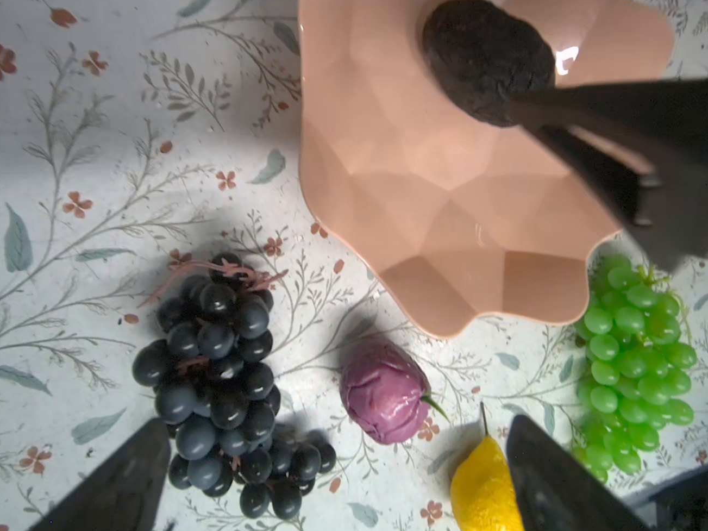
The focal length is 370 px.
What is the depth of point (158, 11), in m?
0.214
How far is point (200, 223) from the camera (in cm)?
22.8
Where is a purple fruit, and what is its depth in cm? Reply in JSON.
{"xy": [383, 390], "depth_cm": 21.5}
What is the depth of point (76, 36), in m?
0.204
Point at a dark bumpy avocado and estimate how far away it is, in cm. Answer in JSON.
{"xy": [486, 59], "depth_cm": 21.4}
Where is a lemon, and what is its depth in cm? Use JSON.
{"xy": [483, 500], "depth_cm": 24.8}
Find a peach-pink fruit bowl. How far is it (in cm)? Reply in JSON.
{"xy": [434, 195], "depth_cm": 26.2}
